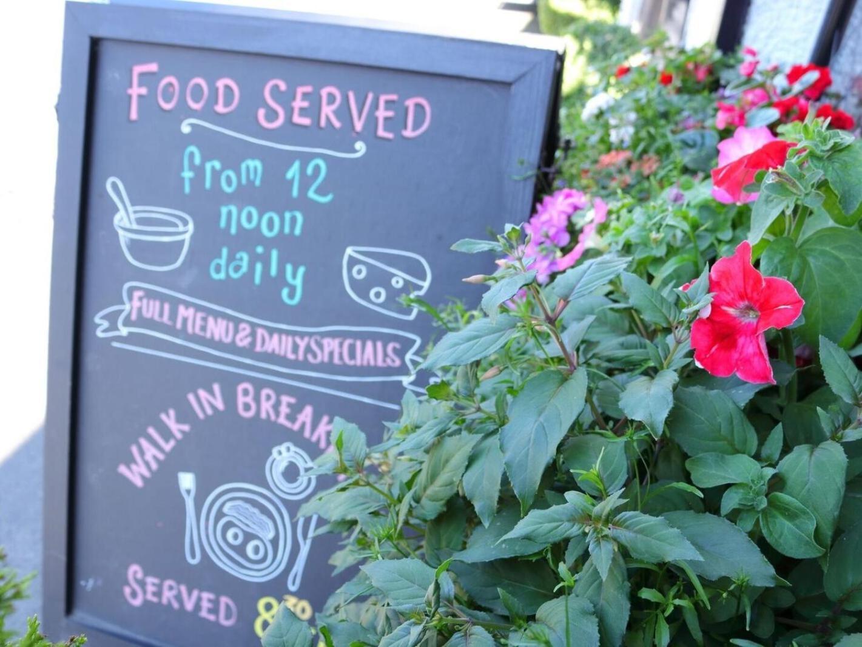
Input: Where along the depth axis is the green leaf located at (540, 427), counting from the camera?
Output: 0.622 metres
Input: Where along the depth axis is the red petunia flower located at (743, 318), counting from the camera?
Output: 0.624 metres
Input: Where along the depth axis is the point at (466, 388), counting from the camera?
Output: 0.670 metres
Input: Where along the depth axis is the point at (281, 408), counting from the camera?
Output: 0.929 metres
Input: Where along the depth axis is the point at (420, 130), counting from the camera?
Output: 0.891 metres
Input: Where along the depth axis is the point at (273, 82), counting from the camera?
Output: 0.916 metres
